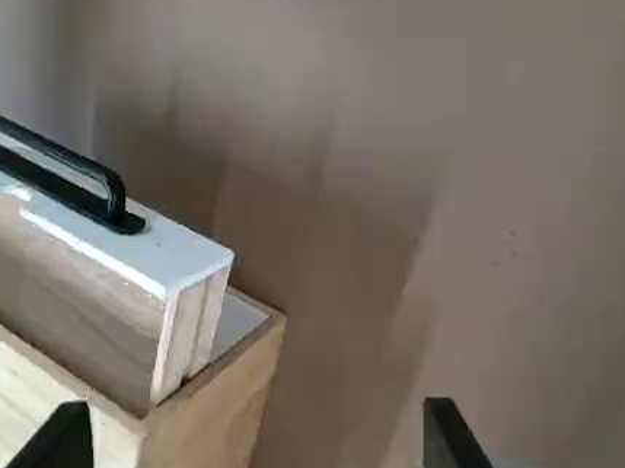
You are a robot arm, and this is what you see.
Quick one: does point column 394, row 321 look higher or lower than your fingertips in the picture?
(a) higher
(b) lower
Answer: (a)
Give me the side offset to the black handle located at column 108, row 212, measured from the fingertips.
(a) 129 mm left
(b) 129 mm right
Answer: (a)
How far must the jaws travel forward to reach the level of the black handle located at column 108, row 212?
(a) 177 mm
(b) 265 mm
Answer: (b)
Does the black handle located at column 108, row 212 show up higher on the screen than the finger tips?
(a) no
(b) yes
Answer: (b)
